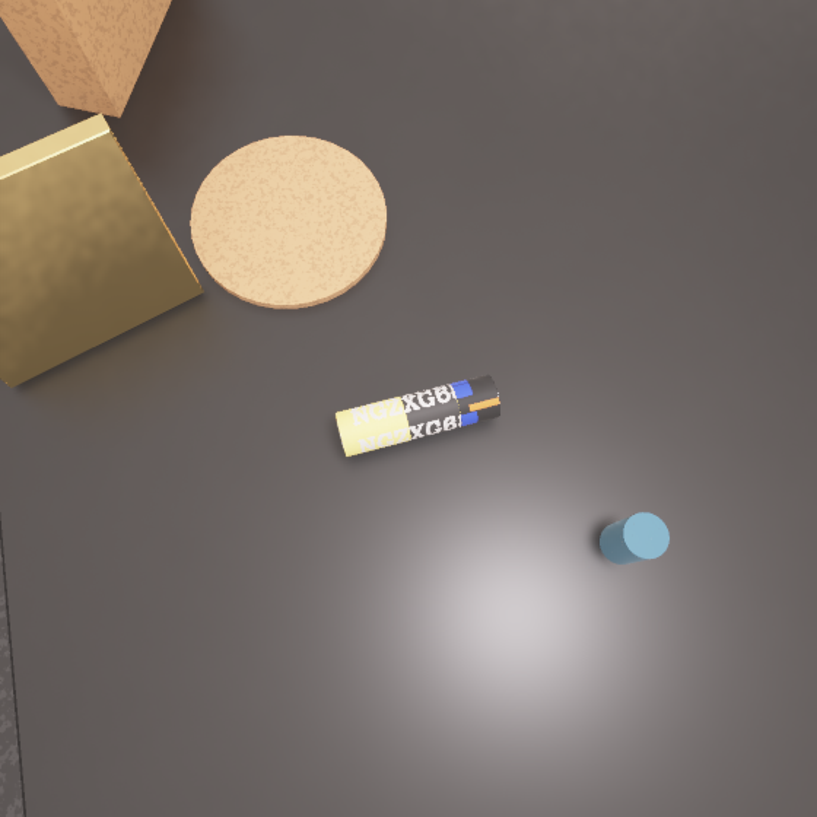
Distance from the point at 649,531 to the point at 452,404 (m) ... 0.086 metres
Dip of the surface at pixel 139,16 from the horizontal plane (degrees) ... 90 degrees
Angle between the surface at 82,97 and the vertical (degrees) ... 0 degrees
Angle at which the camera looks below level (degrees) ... 73 degrees
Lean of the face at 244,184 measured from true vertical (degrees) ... 90 degrees
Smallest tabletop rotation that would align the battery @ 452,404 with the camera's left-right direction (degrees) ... 15 degrees
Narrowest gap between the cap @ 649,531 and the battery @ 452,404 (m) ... 0.061 metres
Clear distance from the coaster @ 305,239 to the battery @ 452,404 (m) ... 0.055 metres
